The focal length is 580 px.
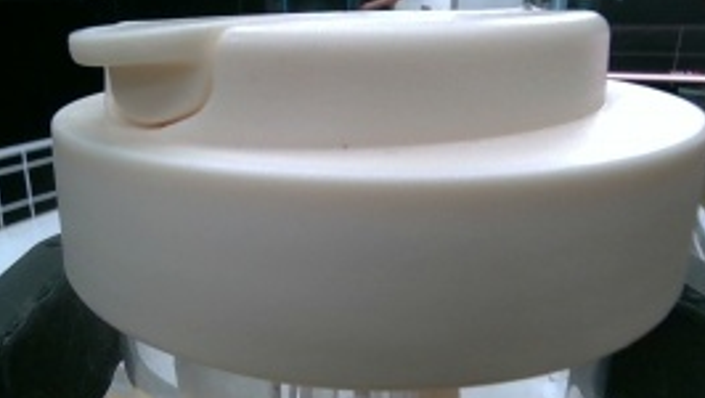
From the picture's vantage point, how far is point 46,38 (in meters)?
1.341

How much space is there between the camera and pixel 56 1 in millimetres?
1326

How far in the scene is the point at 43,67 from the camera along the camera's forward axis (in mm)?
1340

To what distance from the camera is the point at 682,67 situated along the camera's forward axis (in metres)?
1.726

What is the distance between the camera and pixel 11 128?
4.163ft

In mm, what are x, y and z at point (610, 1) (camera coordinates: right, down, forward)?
(740, -569, 1752)

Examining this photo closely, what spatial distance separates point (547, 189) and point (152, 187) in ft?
0.116

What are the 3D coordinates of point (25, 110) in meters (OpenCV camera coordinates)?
(-0.771, -0.210, 1.293)

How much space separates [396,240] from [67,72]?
1573mm

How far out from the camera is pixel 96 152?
0.182ft

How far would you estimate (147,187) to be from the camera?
5.2 centimetres

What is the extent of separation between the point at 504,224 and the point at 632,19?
6.342 feet

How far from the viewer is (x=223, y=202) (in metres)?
0.050

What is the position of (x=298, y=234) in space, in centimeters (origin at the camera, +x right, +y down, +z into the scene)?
(-0.5, 0.3, 5.0)

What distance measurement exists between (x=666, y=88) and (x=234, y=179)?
1.927 meters

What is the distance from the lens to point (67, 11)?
4.525 ft
